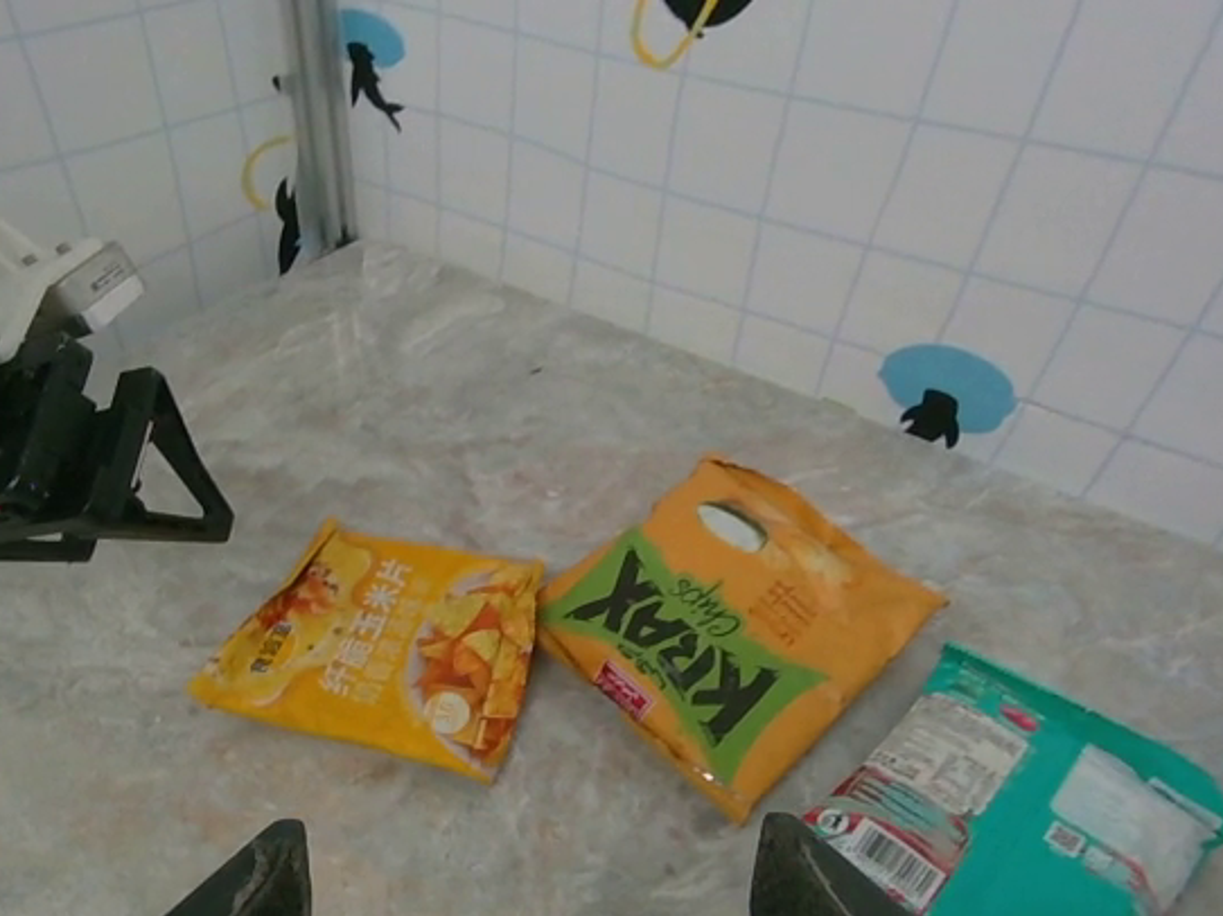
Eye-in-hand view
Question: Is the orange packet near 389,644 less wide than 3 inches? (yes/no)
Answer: No.

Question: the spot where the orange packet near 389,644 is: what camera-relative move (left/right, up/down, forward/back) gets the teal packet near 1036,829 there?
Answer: 10.8 inches left, 2.6 inches up, 3.3 inches forward.

